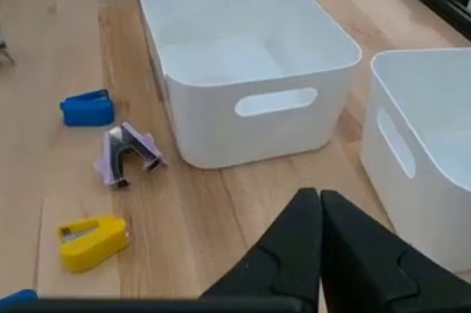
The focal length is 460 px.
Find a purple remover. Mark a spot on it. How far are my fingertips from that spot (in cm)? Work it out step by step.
Where the fingertips would meet: at (321, 210), depth ~ 10.9 cm
Purple remover: at (123, 139), depth ~ 33.5 cm
Ahead = object depth - fingertip depth = 33.5 - 10.9 = 22.6 cm
Right of the fingertips ~ -12.4 cm
Down from the fingertips ~ -1.3 cm
Distance = sqrt(ahead**2 + right**2 + down**2) = sqrt(22.6**2 + (-12.4)**2 + (-1.3)**2) = 25.8 cm
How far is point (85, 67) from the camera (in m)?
0.423
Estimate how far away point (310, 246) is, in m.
0.075
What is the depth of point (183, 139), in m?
0.320
